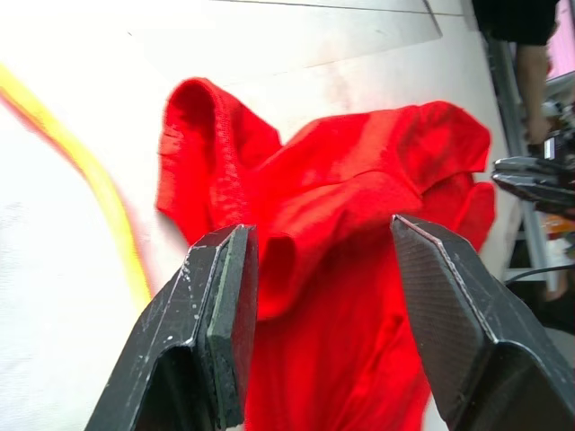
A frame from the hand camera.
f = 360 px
Question: whether pixel (404, 25) is farther from the viewer than pixel (384, 85)
(A) Yes
(B) No
Answer: (A)

Question: Estimate how far from the lens pixel (216, 282) is.
(A) 35 millimeters
(B) 66 millimeters
(C) 19 millimeters
Answer: (B)

Question: Please compare pixel (436, 162) and pixel (398, 223) and say which is nearer to the camera.
(A) pixel (398, 223)
(B) pixel (436, 162)
Answer: (A)

Question: In this picture, how far from the camera is pixel (283, 21)?
(A) 208 millimeters
(B) 305 millimeters
Answer: (A)

Question: the depth at pixel (82, 98)?
(A) 54 millimeters
(B) 116 millimeters
(C) 250 millimeters
(D) 538 millimeters
Answer: (B)

